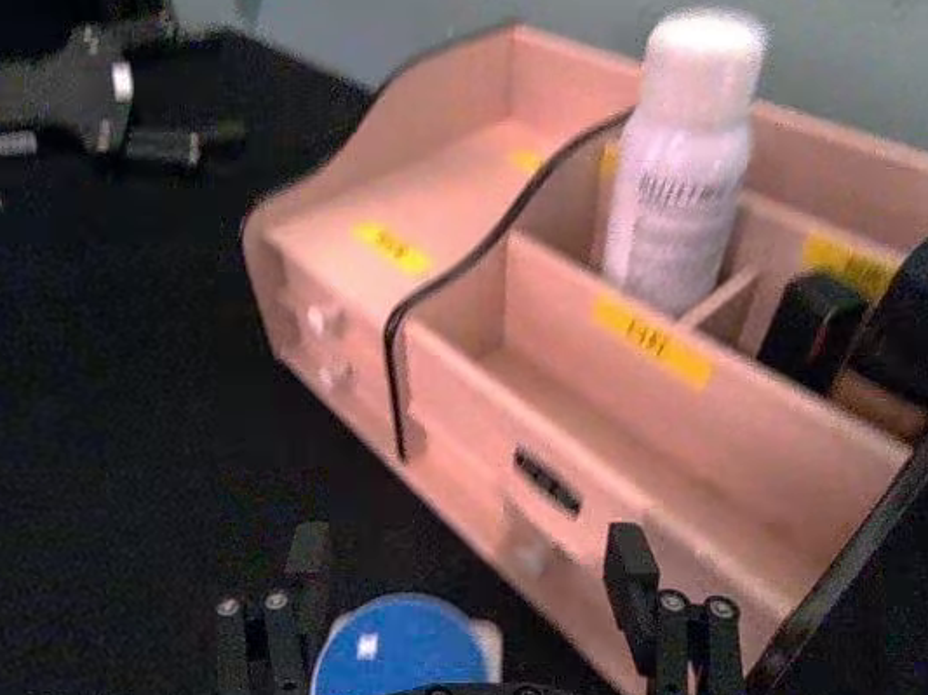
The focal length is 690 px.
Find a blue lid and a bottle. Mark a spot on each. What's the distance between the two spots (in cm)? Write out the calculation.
Blue lid: pixel (403, 641), depth ≈ 21.1 cm
Bottle: pixel (686, 136), depth ≈ 22.1 cm
Difference in the image plane ≈ 18.3 cm
Depth difference = 22.1 − 21.1 = 1.0 cm
Distance = √(difference in the image plane² + depth difference²) = √(18.3² + 1.0²) = 18.3 cm
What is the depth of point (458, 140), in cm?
39.5
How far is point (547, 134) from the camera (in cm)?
39.6
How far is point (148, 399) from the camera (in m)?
0.368
